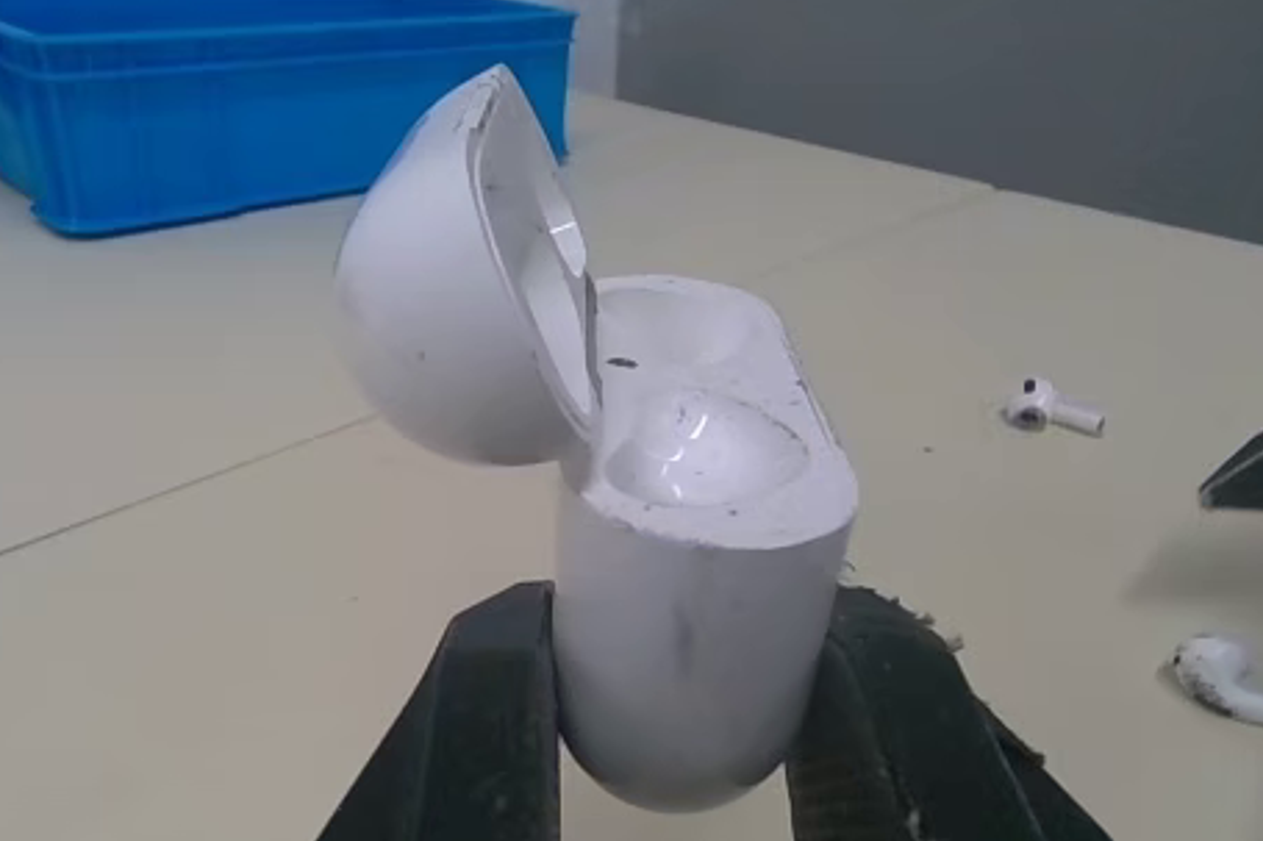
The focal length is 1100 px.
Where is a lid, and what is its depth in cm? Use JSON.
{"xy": [464, 290], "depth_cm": 6.6}
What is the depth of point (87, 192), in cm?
45.2
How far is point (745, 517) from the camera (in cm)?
7.1
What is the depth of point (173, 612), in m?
0.248
